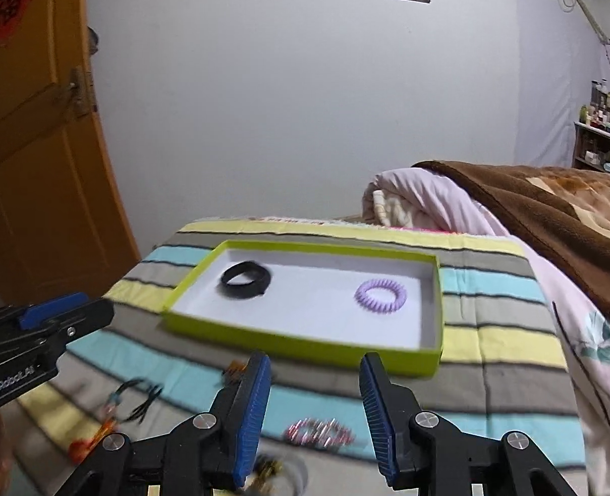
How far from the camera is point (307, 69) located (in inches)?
45.43

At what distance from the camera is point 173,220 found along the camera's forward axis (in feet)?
4.459

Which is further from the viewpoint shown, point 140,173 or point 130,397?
point 140,173

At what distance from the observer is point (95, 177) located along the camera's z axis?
88.0 centimetres

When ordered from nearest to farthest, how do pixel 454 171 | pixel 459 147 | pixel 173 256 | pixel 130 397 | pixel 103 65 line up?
pixel 130 397 < pixel 173 256 < pixel 454 171 < pixel 103 65 < pixel 459 147

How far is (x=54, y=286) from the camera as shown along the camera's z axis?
1067 millimetres

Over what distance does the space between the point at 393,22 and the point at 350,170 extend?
0.757 m

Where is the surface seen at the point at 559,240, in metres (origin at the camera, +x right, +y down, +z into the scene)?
(0.502, -0.033, 0.464)

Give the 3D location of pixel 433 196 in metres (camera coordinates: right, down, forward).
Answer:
(0.269, -0.115, 0.613)

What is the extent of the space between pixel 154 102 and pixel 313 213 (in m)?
0.894

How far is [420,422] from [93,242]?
1260 millimetres

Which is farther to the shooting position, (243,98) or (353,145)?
(353,145)

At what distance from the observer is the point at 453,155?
1436mm

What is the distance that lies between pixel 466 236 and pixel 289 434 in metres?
0.378

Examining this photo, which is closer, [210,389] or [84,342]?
[210,389]

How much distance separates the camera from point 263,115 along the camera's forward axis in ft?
3.994

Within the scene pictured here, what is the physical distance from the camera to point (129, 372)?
264 mm

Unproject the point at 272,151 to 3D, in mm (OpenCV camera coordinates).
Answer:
(-142, -420, 1300)

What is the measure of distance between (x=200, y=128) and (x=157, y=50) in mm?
416

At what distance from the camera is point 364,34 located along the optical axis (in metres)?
1.101

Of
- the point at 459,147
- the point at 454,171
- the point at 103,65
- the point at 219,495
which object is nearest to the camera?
the point at 219,495

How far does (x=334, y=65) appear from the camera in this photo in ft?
3.800

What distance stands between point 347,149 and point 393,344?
47.67 inches
